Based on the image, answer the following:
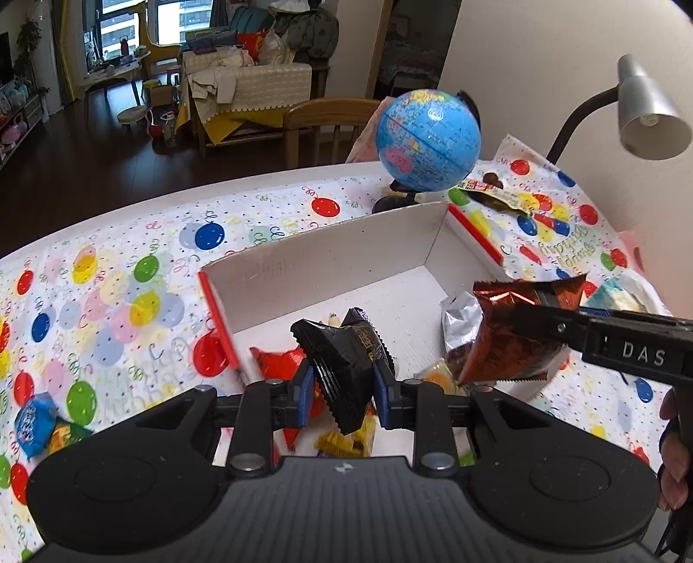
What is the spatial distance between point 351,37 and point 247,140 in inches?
36.95

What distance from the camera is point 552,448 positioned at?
54 millimetres

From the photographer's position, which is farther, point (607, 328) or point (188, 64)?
point (188, 64)

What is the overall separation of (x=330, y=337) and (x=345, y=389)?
0.024 meters

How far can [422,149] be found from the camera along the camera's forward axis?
13.48 inches

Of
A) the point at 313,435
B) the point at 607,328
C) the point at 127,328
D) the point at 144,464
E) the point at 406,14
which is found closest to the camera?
the point at 144,464

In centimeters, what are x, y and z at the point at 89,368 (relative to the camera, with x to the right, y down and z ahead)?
(-28.7, 8.9, 27.4)

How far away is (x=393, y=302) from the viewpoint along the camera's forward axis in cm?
39.2

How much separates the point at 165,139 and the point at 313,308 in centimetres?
224.7

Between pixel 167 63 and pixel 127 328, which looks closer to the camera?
pixel 127 328

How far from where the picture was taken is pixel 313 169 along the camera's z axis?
1.818 feet

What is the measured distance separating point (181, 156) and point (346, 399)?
7.368 ft

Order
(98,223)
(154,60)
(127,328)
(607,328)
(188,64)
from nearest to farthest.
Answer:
(607,328)
(127,328)
(98,223)
(188,64)
(154,60)

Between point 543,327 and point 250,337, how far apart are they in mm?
281

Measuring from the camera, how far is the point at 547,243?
0.515 m

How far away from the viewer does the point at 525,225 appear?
1.758 feet

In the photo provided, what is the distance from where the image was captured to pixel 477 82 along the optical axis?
84.8 centimetres

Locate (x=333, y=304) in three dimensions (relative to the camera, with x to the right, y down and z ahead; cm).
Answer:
(-1.1, 1.8, 37.7)

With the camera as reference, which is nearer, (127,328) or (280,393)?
(280,393)

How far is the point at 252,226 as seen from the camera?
0.441m

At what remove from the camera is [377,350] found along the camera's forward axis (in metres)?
0.149

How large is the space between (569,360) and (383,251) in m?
0.309

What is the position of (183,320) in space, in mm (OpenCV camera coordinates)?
(-181, 36, 335)
